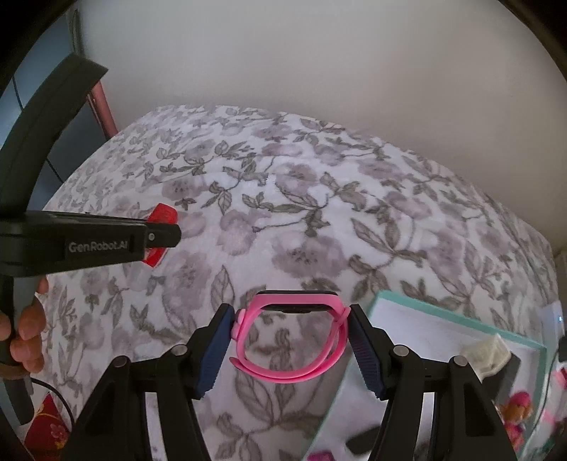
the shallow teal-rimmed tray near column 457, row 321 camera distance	5.9 inches
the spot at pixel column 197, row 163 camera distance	12.6 inches
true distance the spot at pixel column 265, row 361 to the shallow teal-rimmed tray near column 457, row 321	7.1 inches
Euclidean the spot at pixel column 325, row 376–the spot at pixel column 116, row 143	29.9 inches
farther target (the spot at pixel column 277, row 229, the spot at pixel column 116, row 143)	the spot at pixel column 116, row 143
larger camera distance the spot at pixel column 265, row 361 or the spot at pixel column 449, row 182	the spot at pixel column 449, row 182
